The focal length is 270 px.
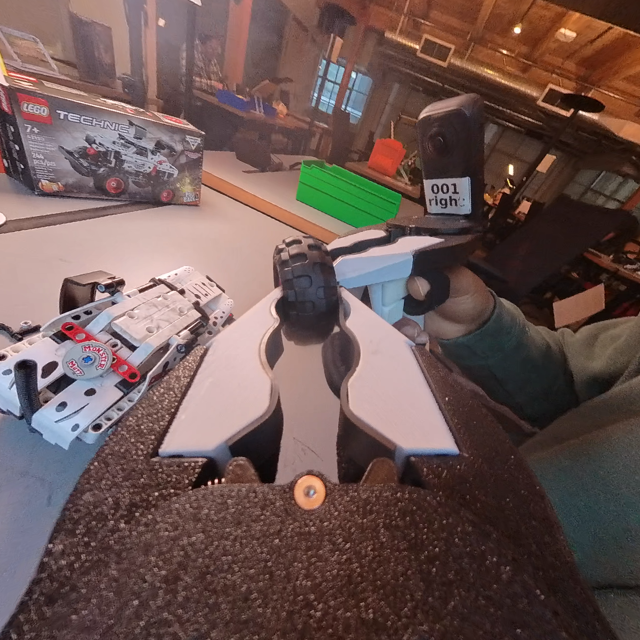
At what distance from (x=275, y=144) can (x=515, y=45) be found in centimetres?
450.1

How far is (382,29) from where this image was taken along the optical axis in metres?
4.79

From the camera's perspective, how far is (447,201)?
0.767 ft

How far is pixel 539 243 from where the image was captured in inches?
42.68

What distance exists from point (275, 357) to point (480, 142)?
21.8 cm

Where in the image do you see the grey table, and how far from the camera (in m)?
(168, 247), 0.442 m

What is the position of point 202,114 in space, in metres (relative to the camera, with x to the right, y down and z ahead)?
(-0.824, -1.432, 1.907)

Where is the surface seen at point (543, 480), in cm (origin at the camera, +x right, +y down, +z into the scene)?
(15.8, 11.4, 19.5)

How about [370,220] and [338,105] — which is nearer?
[370,220]

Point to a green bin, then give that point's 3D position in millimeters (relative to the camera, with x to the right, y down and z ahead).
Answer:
(344,194), at (66, -335, 736)

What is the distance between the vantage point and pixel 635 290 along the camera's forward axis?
2.52 metres

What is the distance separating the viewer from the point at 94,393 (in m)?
0.16

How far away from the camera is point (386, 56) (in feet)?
16.08

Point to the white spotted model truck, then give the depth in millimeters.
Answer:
(107, 346), 177 millimeters

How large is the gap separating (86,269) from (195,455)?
399mm

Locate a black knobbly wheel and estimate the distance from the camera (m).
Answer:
(305, 272), 0.119 m

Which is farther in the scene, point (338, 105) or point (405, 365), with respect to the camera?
point (338, 105)

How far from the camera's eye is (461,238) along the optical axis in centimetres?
19.0

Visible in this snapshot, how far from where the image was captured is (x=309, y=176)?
74.0cm

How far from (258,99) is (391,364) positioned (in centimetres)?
393.7

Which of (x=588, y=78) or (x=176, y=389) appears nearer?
(x=176, y=389)
